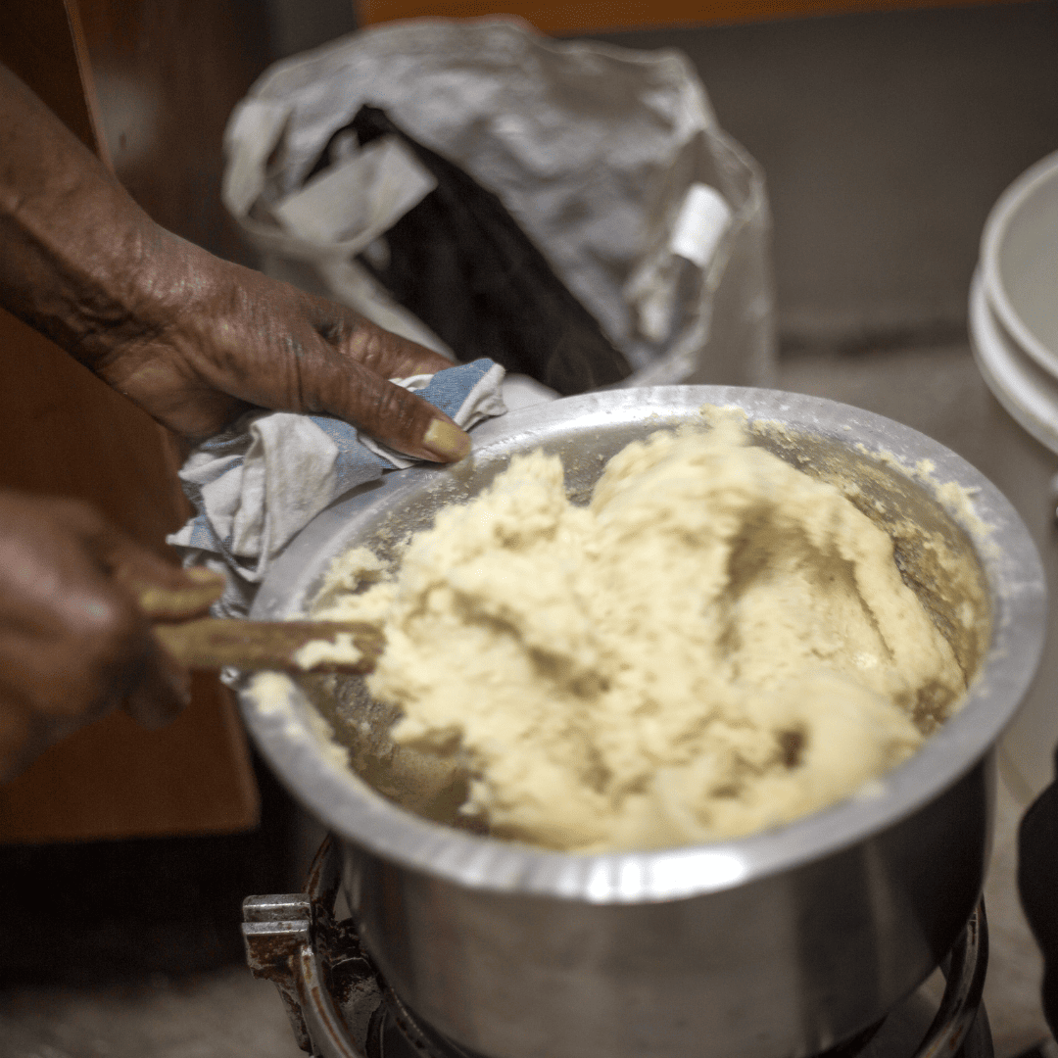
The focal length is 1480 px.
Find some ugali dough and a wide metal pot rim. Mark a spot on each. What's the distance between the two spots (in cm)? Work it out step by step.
Ugali dough: at (653, 648), depth ≈ 61.5 cm
Wide metal pot rim: at (672, 862), depth ≈ 50.8 cm
Offset in the image plane ≈ 6.5 cm
Depth offset = 61.5 − 50.8 = 10.7 cm
Total distance = √(offset in the image plane² + depth offset²) = √(6.5² + 10.7²) = 12.5 cm
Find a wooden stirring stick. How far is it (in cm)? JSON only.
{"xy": [253, 636], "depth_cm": 58.3}
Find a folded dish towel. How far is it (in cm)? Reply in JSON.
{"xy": [302, 473], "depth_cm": 66.8}
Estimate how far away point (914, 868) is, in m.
0.55
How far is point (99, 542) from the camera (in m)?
0.58
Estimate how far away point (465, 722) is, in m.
0.60
